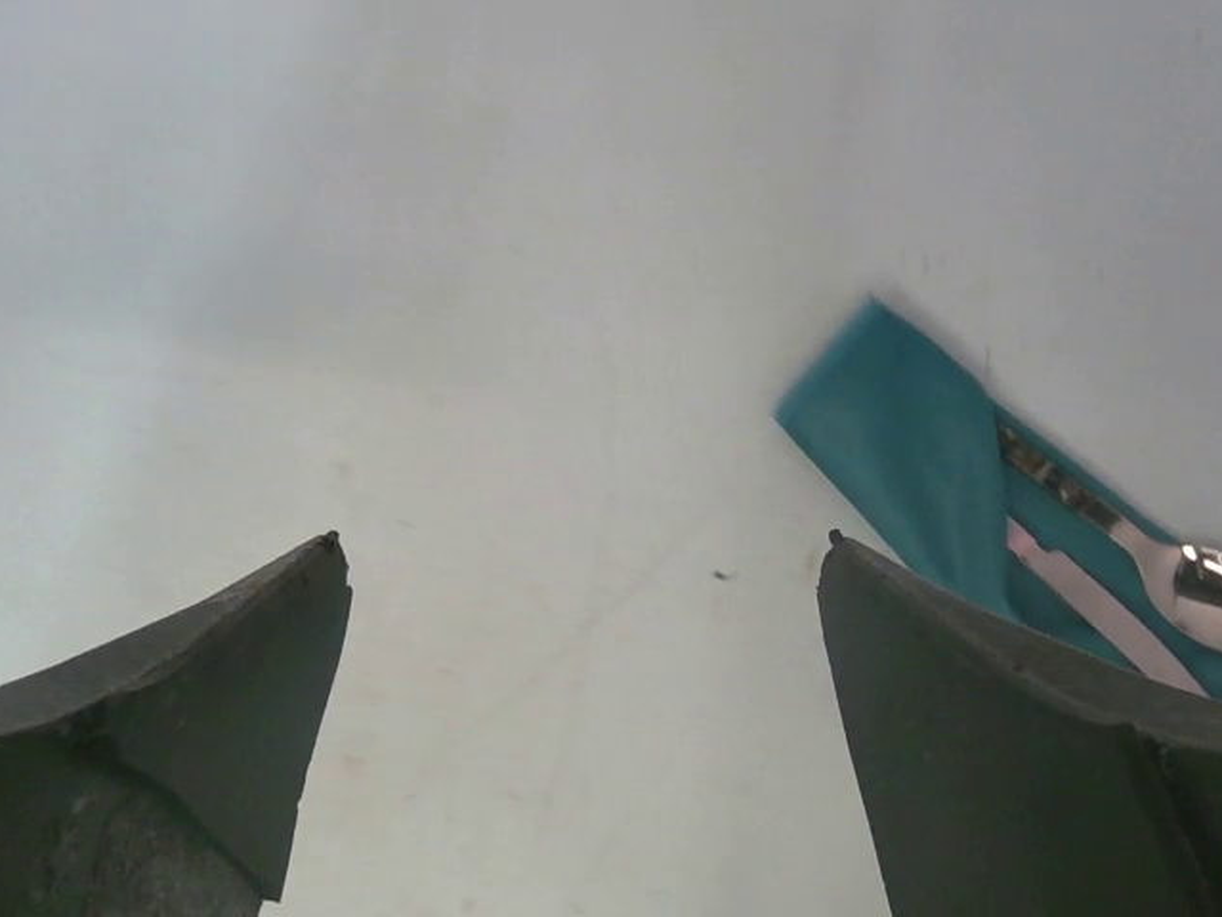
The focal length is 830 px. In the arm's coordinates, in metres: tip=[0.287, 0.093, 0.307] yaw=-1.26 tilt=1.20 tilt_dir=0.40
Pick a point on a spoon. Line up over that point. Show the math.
Spoon: at (1217, 600)
Spot straight below the gripper: (715, 658)
Gap right in the image ≈ 0.233 m
Gap up in the image ≈ 0.021 m
Image right, in the arm's axes = (cos(yaw), sin(yaw)) = (cos(-1.26), sin(-1.26)) = (0.306, -0.952)
Image up, in the arm's axes = (-sin(yaw), cos(yaw)) = (0.952, 0.306)
Move = gap right × image right + gap up × image up = 0.233 × (0.306, -0.952) + 0.021 × (0.952, 0.306) = (0.091, -0.215) m
New position = tip + move = (0.287, 0.093) + (0.091, -0.215) = (0.378, -0.122) m
Distance to move = √(0.091² + (-0.215)²) = 0.233 m
Lined up before the move (within 0.02 m)? 0.233 ≥ 0.02, so no
